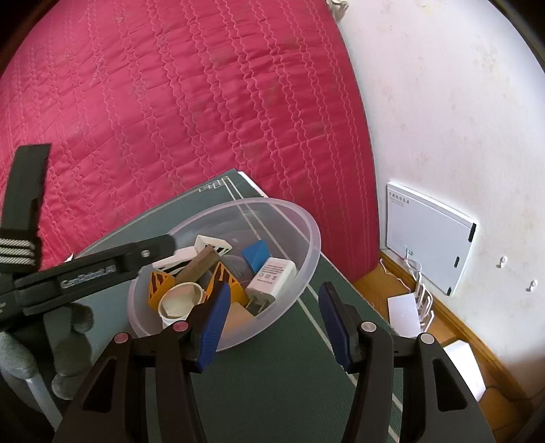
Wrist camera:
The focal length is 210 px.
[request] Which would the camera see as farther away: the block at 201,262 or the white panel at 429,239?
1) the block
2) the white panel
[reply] 2)
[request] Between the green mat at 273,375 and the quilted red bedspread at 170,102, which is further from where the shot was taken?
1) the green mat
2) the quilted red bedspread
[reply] 2)
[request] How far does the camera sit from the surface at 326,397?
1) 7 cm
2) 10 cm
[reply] 2)
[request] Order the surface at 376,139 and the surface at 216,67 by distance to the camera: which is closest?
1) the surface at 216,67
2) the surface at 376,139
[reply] 1)
